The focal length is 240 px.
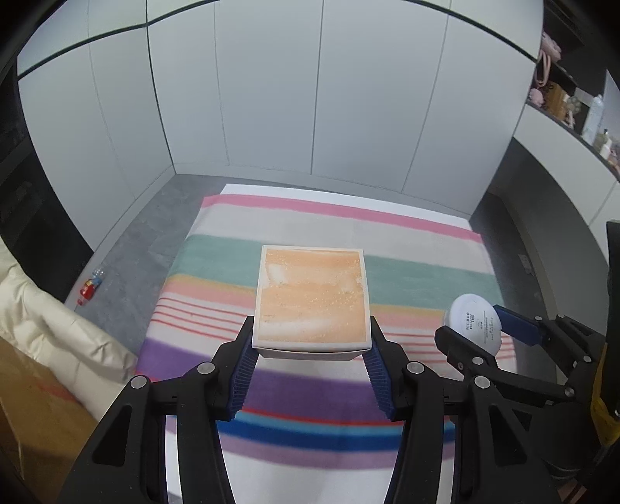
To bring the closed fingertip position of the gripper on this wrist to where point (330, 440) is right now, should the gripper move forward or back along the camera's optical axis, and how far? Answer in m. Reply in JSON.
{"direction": "forward", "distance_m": 0.078}

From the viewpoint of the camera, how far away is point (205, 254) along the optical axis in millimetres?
355

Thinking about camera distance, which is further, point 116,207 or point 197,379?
point 116,207

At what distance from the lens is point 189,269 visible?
334mm

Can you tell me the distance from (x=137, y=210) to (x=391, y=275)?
1.340 m

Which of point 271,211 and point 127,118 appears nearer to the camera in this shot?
point 271,211

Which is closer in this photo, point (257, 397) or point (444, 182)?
point (257, 397)

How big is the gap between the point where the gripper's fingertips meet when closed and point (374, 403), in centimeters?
18.6

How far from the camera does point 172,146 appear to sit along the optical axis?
1150 millimetres

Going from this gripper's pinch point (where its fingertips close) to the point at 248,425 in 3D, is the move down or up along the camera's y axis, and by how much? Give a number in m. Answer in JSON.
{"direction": "down", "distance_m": 0.147}

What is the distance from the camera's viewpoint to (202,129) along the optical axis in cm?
104.1

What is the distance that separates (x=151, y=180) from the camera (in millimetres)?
1112

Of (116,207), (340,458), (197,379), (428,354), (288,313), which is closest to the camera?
(197,379)

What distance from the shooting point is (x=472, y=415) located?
0.049 meters

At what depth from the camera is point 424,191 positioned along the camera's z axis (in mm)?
1066

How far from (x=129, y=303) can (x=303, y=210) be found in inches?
33.32

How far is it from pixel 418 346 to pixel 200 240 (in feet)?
1.217

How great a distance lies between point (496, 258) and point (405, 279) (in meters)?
1.130

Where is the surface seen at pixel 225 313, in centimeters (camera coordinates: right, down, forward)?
(-10.9, 6.8, 29.7)

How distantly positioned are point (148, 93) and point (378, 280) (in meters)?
1.407

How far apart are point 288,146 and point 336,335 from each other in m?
1.133

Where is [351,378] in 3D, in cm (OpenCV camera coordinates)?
(5.2, 13.8, 25.6)

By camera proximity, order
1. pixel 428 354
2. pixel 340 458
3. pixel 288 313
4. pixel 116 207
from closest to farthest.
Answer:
pixel 288 313 < pixel 340 458 < pixel 428 354 < pixel 116 207

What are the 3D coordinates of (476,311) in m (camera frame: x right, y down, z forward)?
(0.127, 0.037, 0.144)

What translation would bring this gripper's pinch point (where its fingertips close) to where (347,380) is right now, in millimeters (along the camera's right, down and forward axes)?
(47, 105, 123)

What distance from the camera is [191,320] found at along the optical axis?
28.6 cm

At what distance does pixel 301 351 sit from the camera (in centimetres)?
9.1
